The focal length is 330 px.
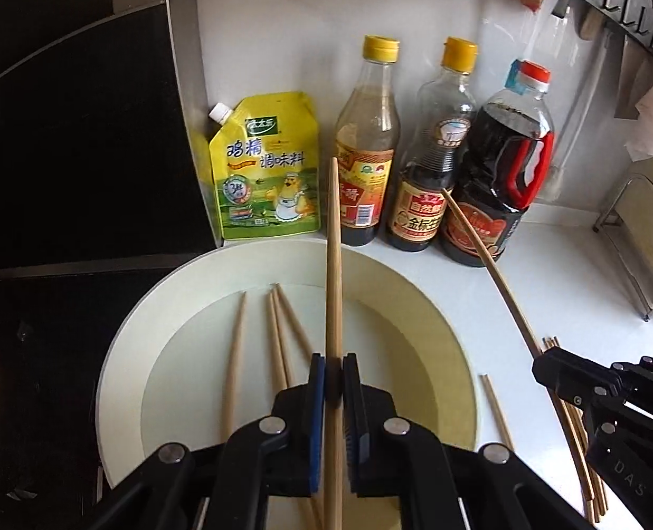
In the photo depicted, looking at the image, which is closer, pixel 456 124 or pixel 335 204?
pixel 335 204

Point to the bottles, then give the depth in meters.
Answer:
[432, 150], 0.300 meters

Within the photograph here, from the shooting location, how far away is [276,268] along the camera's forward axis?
1.024ft

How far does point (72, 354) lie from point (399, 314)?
367 millimetres

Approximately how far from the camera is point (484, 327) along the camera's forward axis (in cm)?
33.3

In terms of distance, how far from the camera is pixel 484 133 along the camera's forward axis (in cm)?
28.2

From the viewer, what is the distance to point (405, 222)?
0.368 m

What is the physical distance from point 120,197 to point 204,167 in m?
0.100

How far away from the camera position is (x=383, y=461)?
0.066 m

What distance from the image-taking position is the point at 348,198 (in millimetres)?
345

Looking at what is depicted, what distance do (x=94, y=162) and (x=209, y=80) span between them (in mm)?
149

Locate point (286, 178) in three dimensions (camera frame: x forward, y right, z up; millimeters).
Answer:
(365, -46, 101)

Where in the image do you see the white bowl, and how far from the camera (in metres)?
[133,350], 0.236 metres

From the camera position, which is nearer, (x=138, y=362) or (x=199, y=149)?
(x=138, y=362)

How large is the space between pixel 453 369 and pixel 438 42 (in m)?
0.329

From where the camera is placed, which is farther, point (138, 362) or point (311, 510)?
point (138, 362)

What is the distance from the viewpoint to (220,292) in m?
0.308

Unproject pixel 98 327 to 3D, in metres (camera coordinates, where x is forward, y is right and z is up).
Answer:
(0.305, -0.268, -0.070)

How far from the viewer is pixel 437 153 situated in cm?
30.0
